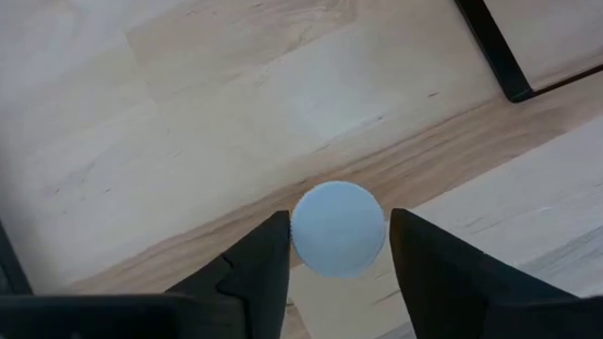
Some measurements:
Distance of the surface at [408, 271] from the lens, in millimeters? -> 90
How far away does the surface at [475, 142] sit from the point where this was shot, in millimeters? -> 161
What depth does the camera see the surface at [164, 80] at, in millimeters? -> 167
Kindly provide the distance between the surface at [562, 13] and the surface at [602, 14]. (Unit: millimeters) -> 18
Find the real distance, not the image one, between the surface at [164, 80] and the surface at [475, 142]. (Unit: millimeters) -> 149
Between the surface at [408, 271] and the surface at [245, 87], how far is it, in millimeters? -> 112
From where this photo was taken, how far away is the surface at [527, 170], in millimeters? -> 159
In this photo, does the surface at [562, 13] lie less than 300 millimetres from the point the shot was taken from? -> yes
